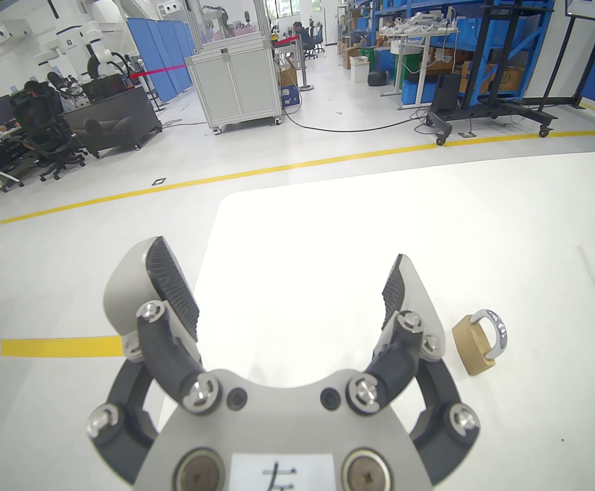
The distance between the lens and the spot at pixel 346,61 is 4660 millimetres.
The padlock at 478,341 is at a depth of 189 millimetres.
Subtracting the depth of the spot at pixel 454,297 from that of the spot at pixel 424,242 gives 59 millimetres.
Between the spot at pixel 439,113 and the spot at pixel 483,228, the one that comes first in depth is the spot at pixel 483,228.
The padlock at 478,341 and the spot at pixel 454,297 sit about 70 millimetres from each other.
